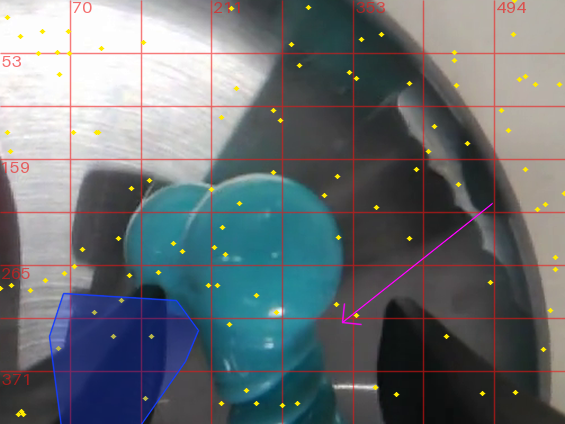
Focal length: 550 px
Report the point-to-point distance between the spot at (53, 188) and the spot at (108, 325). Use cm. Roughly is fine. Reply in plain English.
The distance is about 5 cm.
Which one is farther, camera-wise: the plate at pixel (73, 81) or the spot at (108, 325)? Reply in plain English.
I think the plate at pixel (73, 81).
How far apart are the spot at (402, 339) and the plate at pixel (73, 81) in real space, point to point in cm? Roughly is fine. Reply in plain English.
They're about 9 cm apart.
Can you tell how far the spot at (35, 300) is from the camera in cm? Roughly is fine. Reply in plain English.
About 14 cm from the camera.
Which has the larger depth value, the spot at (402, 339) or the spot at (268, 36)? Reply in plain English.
The spot at (268, 36) sits farther back.
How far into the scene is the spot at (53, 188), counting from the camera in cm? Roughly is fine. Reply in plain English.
13 cm or so.
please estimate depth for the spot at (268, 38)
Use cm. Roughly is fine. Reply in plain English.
Close to 13 cm.
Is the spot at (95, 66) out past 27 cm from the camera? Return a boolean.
False
